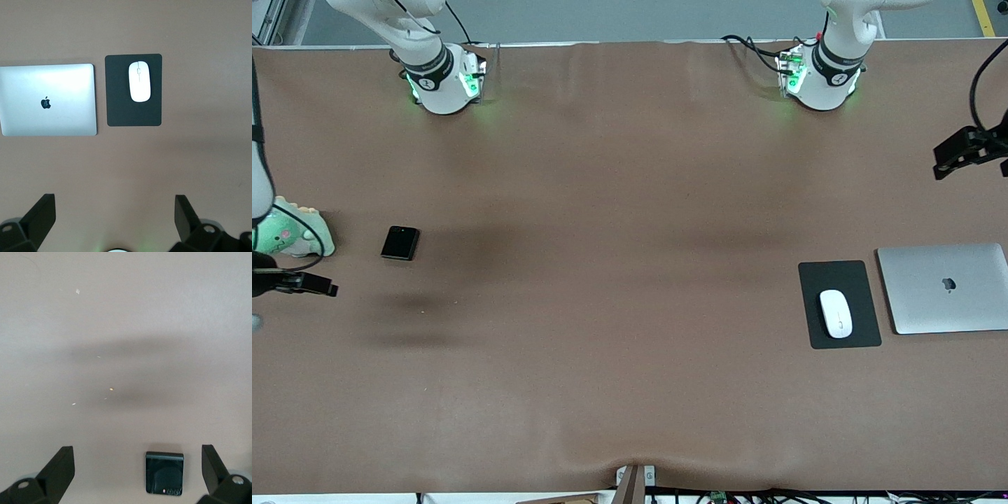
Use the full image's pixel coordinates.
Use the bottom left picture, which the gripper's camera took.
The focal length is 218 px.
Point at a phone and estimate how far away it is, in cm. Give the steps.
Position in the image: (165, 473)
Edge pixels: (146, 473), (183, 474)
Size in the image = sqrt((183 - 146)**2 + (474 - 473)**2) = 37 px
Real size ~ 7.0 cm
Distance from the camera = focal length * real size / size in the image = 218 * 7.0 / 37 = 41.2 cm
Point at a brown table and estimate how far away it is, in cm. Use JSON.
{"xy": [151, 319], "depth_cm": 36.6}
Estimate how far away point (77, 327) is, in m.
0.382
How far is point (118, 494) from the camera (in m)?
0.442
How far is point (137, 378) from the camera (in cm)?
38.8
